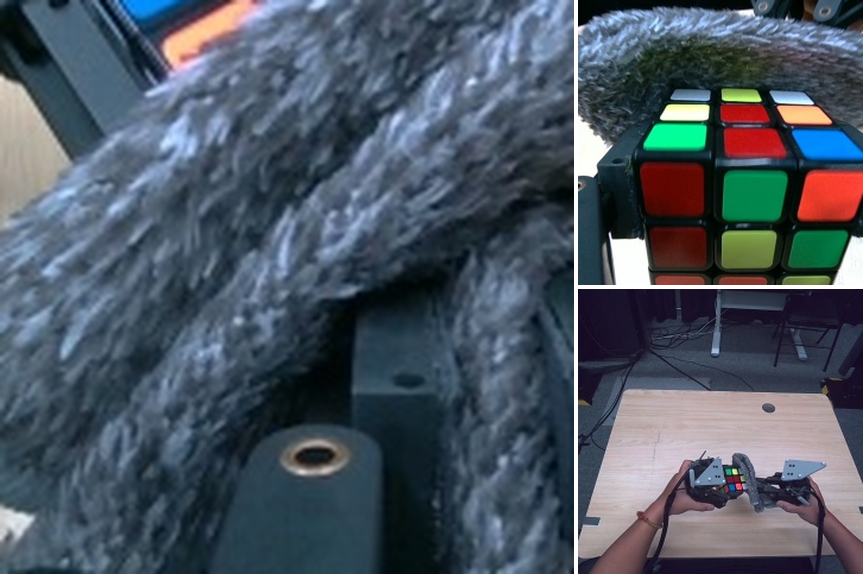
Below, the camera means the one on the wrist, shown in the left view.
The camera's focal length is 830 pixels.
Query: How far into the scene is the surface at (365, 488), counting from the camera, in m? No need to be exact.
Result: 0.06 metres
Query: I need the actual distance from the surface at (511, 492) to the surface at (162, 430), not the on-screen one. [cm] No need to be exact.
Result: 3 centimetres
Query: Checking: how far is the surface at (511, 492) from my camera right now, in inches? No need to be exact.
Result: 3 inches
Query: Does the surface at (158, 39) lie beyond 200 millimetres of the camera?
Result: no
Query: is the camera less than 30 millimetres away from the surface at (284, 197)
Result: no
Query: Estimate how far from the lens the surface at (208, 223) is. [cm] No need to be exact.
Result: 8 centimetres
